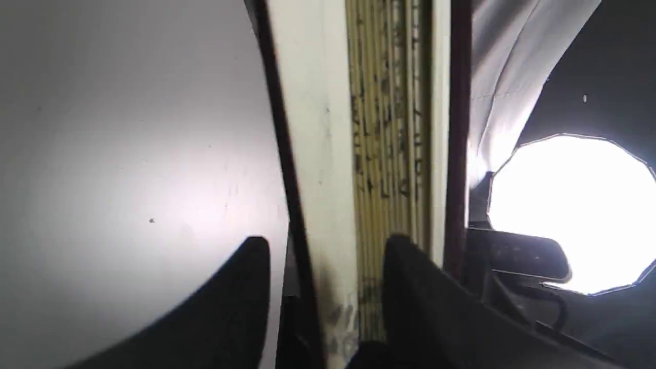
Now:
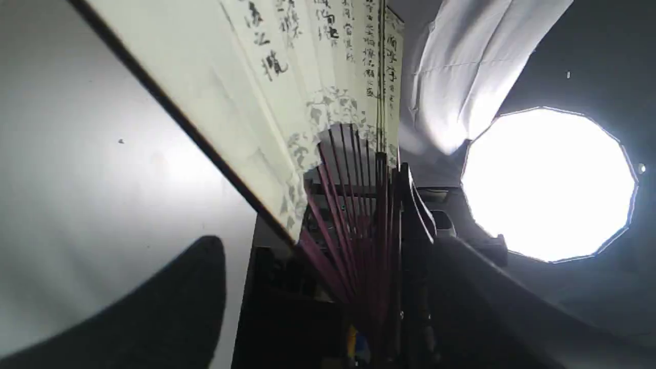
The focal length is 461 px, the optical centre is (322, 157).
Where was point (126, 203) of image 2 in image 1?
[158, 281]
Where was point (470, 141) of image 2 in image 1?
[493, 173]
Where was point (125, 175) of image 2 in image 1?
[156, 253]
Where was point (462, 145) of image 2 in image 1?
[484, 178]
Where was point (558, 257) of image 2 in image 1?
[598, 289]
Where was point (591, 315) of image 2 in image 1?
[638, 347]
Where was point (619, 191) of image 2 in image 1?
[653, 214]
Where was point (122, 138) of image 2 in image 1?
[153, 217]
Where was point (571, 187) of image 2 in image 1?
[602, 213]
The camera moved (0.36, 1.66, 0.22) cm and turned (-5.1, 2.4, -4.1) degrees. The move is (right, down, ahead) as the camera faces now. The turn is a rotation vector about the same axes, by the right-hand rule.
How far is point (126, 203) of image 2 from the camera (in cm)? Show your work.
Match in image 1: (158, 281)
Lens distortion: small
Corrected for the turn = (158, 281) rotated by (5.1, -2.4, 4.1) degrees = (132, 227)
Shift in y = 227 − 203 = 24 px
Pixels from centre = 227 − 157 = 70 px
Depth = (focal length × move down − pixels from centre × move ahead) ÷ shift = (461 × 1.66 − 70 × 0.22) ÷ 24 = (765.26 − 15.4) ÷ 24 = 749.86 ÷ 24 = 31.2 cm
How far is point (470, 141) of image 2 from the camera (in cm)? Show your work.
Match in image 1: (493, 173)
Lens distortion: small
Corrected for the turn = (493, 173) rotated by (5.1, -2.4, 4.1) degrees = (471, 143)
Shift in y = 143 − 141 = 2 px, too small to triangulate
Depth ≈ 295.5 cm
